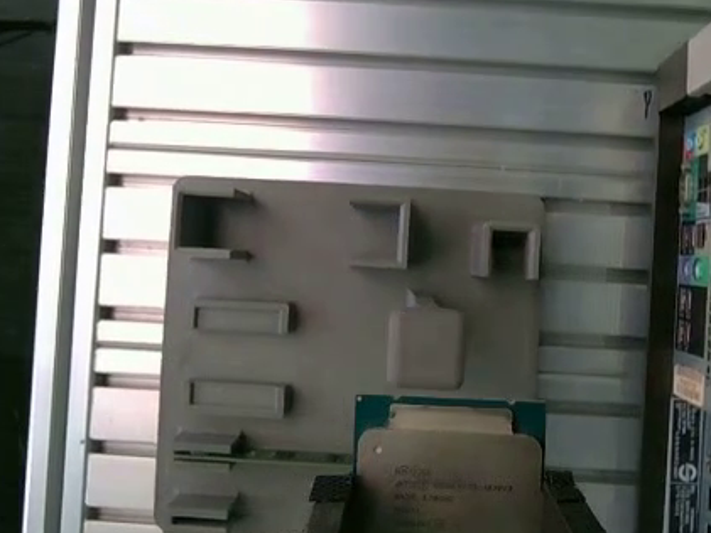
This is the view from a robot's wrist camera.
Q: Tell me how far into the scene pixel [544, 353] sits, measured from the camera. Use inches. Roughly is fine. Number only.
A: 15
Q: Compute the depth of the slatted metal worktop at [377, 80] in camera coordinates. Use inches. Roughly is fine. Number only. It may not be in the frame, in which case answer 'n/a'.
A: 16
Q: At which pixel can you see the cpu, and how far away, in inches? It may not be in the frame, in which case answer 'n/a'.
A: [443, 520], 6 inches
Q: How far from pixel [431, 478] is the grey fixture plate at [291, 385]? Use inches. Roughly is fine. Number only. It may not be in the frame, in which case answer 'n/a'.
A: 10
